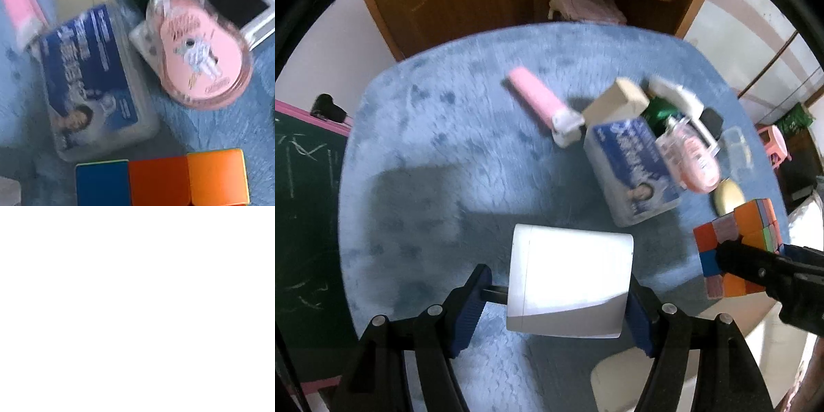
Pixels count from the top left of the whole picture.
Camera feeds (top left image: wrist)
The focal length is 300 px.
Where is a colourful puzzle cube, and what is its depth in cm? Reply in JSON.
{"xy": [161, 191], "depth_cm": 9.2}
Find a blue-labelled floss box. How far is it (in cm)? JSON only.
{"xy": [93, 84], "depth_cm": 16.3}
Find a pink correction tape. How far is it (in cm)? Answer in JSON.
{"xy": [200, 60], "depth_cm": 14.4}
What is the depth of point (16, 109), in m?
0.214
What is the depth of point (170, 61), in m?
0.148
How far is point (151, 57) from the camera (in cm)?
17.0
